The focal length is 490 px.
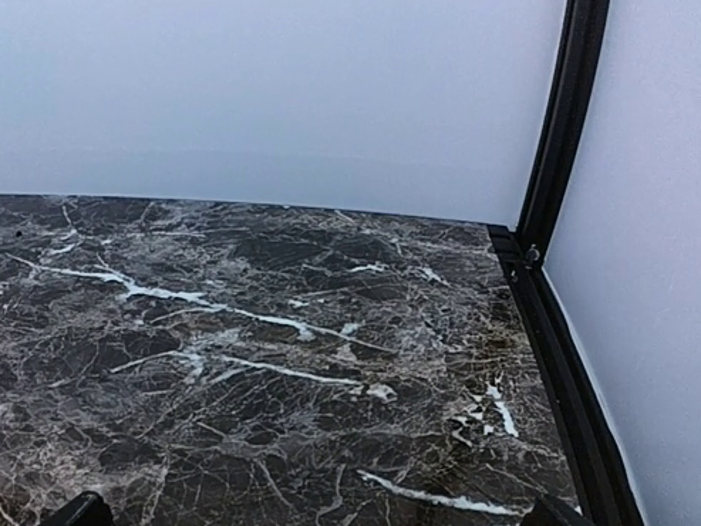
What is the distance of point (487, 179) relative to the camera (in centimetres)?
47.0

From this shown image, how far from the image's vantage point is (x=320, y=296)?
13.34 inches

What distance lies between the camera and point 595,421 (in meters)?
0.299

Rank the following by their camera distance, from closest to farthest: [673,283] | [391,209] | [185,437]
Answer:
[185,437]
[673,283]
[391,209]

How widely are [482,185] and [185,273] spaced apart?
296 mm

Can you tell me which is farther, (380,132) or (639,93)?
(380,132)

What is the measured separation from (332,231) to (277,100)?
0.134 metres

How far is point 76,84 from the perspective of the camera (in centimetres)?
41.5

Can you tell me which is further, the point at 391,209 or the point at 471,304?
the point at 391,209

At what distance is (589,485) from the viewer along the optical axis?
23.2 centimetres

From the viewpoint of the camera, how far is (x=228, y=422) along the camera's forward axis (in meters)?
0.241

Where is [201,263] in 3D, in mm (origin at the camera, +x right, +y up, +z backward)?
(-114, 0, -360)

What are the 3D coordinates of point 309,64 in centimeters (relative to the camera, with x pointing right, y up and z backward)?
(-3.5, 17.8, -41.3)

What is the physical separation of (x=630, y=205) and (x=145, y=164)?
44.5cm

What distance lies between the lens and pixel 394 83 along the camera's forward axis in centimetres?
42.0

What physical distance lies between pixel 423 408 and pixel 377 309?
8.9 cm

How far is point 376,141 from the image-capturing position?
0.452 metres

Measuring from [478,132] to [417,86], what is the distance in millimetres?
74

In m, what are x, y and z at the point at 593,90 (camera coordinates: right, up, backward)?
(0.221, 0.156, -0.387)

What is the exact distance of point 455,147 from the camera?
452mm

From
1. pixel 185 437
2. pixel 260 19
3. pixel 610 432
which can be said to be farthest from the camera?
pixel 260 19

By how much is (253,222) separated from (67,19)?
0.920 ft

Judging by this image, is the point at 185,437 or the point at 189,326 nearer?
the point at 185,437
